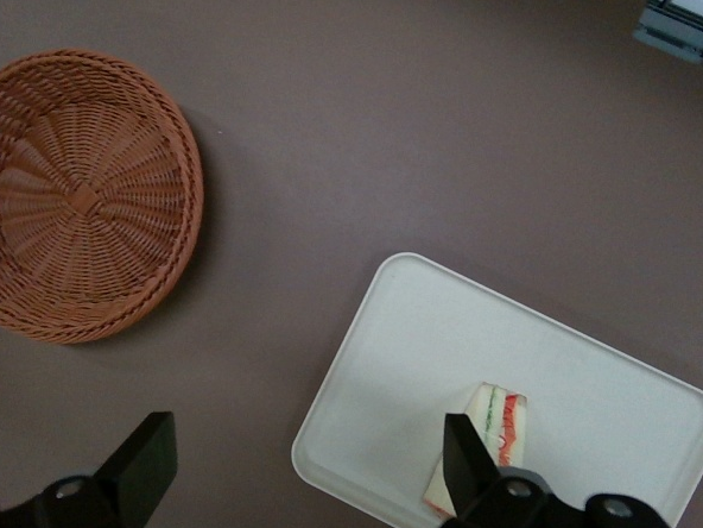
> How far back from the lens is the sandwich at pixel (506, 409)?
about 18.0 in
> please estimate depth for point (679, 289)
about 18.3 in
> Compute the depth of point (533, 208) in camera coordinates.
about 18.8 in
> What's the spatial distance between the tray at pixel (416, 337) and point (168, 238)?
about 11.1 in
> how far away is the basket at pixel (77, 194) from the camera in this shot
about 19.4 in
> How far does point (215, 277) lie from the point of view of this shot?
about 19.6 in
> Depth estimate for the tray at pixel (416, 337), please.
about 18.9 in
